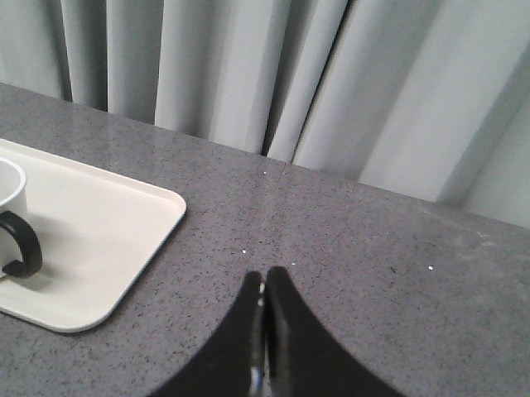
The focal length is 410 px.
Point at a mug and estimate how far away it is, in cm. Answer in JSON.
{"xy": [19, 240], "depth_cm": 33.1}
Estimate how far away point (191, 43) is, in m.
0.613
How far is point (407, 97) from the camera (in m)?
0.613
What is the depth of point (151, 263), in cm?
42.8
